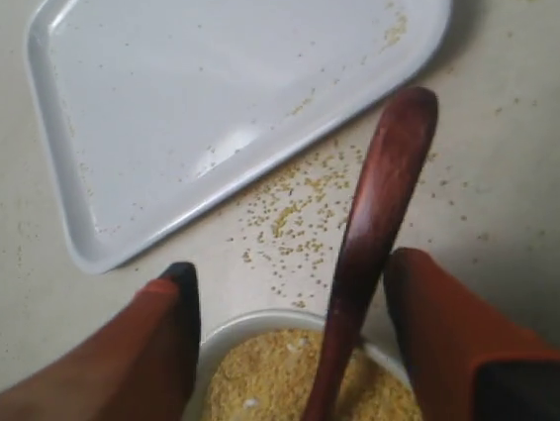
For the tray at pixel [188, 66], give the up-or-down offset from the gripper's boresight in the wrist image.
30 mm up
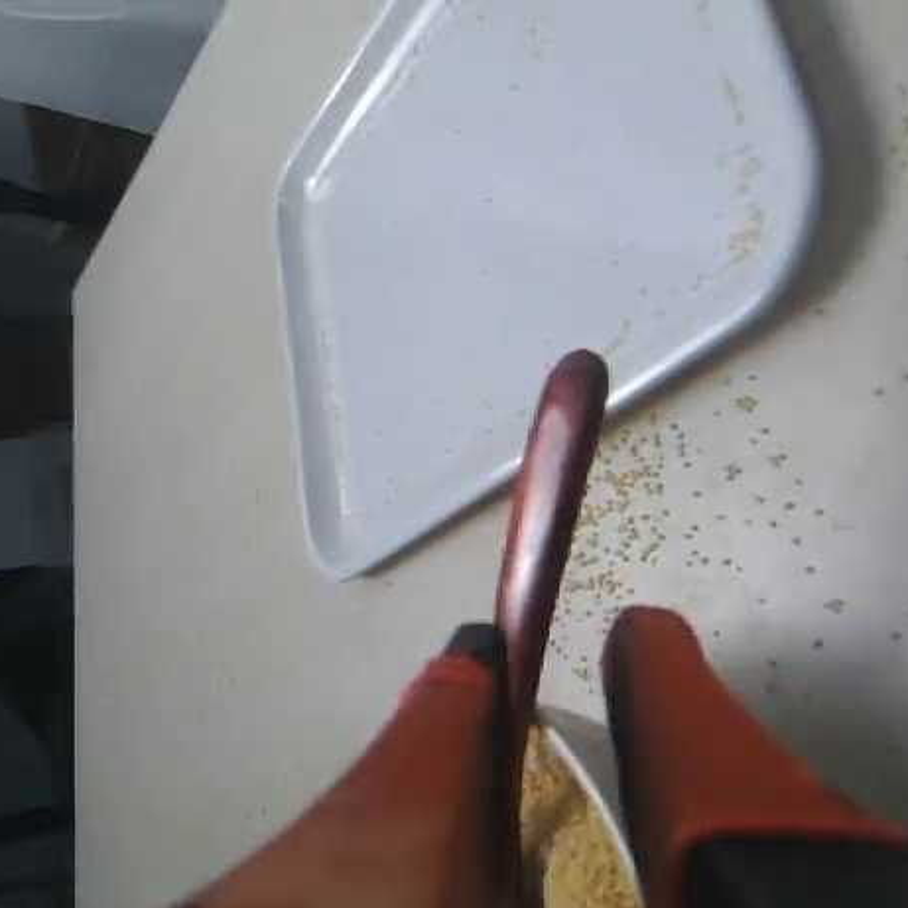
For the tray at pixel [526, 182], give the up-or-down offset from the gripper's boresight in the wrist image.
42 mm up
